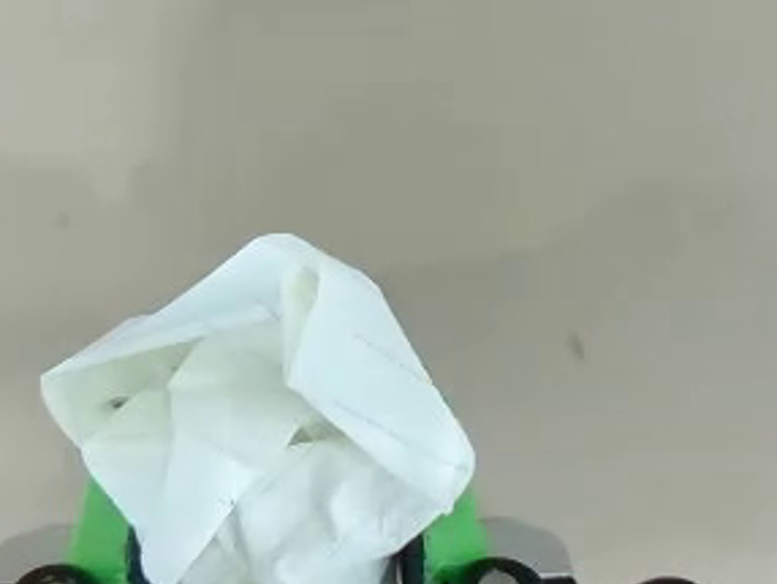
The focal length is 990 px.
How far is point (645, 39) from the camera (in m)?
0.13
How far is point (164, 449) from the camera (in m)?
0.12
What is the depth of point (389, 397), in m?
0.12
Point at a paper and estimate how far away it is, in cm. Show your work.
Position in the image: (273, 441)
Endpoints: (134, 527), (464, 434)
Size in the image = sqrt((464 - 134)**2 + (527 - 434)**2) = 343 px
True size ~ 4.2 cm
Depth = focal length * true size / size in the image = 990 * 4.2 / 343 = 12.1 cm
